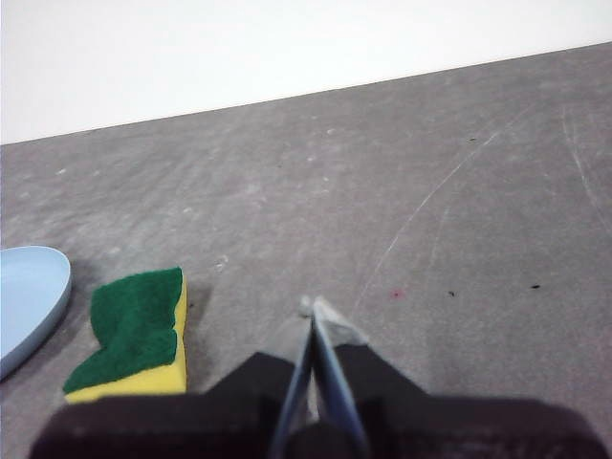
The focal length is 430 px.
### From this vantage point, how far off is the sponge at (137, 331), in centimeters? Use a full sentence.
The sponge at (137, 331) sits 28.0 cm from the camera.

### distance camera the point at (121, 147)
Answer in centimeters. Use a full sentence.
The distance between the lens and the point at (121, 147) is 71.1 cm.

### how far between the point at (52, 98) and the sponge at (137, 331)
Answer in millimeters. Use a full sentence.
The Euclidean distance from the point at (52, 98) to the sponge at (137, 331) measures 726 mm.

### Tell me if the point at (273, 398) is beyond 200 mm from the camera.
Nope.

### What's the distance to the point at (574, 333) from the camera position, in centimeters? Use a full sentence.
Seen from the camera, the point at (574, 333) lies at a depth of 25.1 cm.

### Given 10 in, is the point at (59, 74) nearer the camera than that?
Nope.

